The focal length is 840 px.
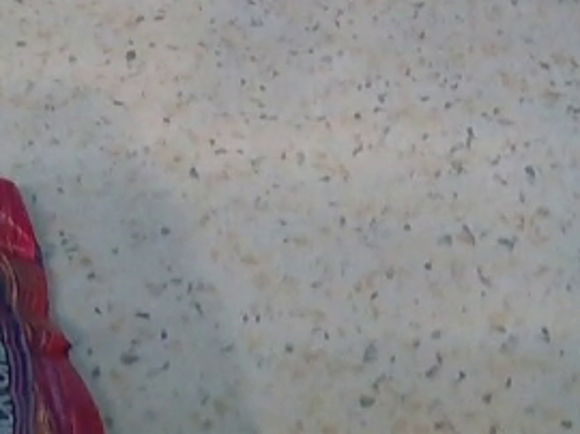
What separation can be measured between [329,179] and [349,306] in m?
0.041

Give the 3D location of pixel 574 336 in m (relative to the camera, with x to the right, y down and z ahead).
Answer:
(0.063, 0.026, 0.191)

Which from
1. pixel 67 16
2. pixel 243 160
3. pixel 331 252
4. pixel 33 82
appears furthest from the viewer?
pixel 67 16

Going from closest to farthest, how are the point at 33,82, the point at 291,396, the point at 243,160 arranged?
the point at 291,396 → the point at 243,160 → the point at 33,82

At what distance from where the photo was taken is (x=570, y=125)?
0.235 m

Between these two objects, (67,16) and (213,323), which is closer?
(213,323)

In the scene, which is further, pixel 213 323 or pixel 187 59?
pixel 187 59

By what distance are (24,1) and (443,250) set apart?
173mm

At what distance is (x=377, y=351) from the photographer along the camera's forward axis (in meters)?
0.190

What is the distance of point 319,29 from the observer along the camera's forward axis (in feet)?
0.882

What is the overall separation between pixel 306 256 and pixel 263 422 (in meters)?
0.044

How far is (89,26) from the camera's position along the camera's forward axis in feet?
0.900

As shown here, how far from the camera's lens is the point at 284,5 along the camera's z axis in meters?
0.278

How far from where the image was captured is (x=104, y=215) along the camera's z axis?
219 millimetres

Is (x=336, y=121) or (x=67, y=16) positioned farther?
(x=67, y=16)

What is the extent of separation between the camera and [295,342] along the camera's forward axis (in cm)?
19.2

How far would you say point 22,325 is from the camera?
17.5 cm

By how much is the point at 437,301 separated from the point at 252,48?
10.8cm

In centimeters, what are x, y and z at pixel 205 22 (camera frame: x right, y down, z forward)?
(-2.8, -6.5, 27.4)

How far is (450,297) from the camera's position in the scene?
7.83 inches

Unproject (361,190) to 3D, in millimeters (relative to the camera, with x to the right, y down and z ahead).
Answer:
(19, -7, 222)

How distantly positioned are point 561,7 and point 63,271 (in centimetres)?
17.9
